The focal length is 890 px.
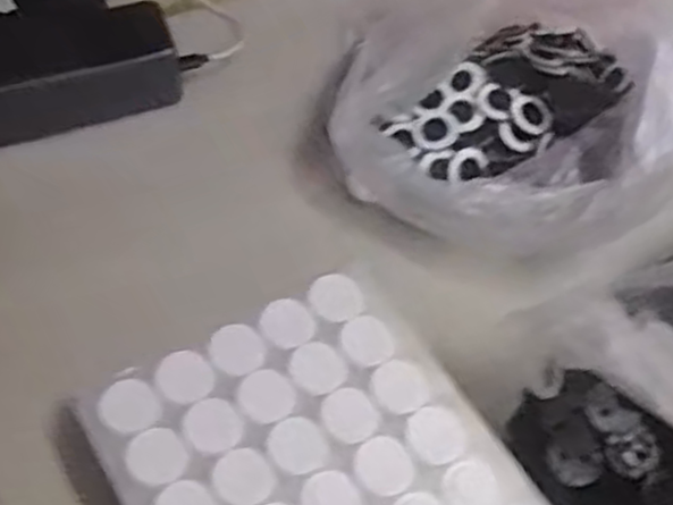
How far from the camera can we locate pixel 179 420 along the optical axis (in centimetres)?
41.9

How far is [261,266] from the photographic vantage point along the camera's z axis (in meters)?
0.543

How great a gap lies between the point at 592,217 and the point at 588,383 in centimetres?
9.1

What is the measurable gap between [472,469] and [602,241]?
0.500 ft

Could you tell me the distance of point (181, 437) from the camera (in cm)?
41.5

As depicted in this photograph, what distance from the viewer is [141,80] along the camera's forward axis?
1.796 feet

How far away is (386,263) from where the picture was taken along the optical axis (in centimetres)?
52.1

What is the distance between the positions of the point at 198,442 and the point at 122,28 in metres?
0.270

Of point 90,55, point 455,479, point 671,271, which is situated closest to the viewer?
point 455,479

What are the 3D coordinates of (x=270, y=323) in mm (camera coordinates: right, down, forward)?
(-33, 35, 442)

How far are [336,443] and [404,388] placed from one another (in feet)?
0.140

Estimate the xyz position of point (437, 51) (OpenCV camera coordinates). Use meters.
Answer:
(0.061, -0.121, 0.534)

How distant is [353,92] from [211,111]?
3.77 inches

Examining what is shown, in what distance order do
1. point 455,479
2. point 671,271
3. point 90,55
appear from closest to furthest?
point 455,479
point 671,271
point 90,55

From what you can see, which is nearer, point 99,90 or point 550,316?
point 550,316

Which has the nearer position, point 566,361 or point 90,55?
point 566,361

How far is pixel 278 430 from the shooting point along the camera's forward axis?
1.373 feet

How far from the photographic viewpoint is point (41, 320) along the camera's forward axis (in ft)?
1.722

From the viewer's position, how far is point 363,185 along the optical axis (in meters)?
0.533

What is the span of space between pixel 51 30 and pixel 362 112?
206 mm

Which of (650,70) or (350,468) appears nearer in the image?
(350,468)

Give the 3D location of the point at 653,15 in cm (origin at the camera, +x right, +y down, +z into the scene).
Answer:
(17.6, -13.2, 49.3)

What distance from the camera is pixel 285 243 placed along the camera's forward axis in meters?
0.544
